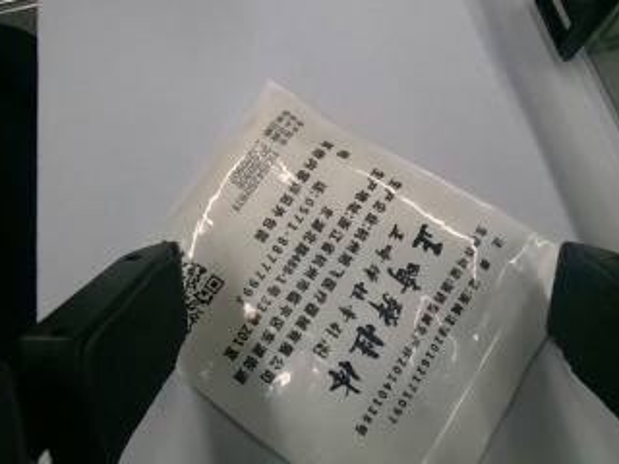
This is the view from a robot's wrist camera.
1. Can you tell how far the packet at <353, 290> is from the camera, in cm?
10.3 centimeters
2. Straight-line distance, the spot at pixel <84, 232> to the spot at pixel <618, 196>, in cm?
14.3 centimeters
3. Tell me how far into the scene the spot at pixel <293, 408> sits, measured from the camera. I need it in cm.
9.7 centimeters
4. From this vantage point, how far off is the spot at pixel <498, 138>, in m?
0.114 meters
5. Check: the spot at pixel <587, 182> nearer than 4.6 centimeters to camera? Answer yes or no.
no
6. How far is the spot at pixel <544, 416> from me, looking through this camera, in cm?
9.3 centimeters
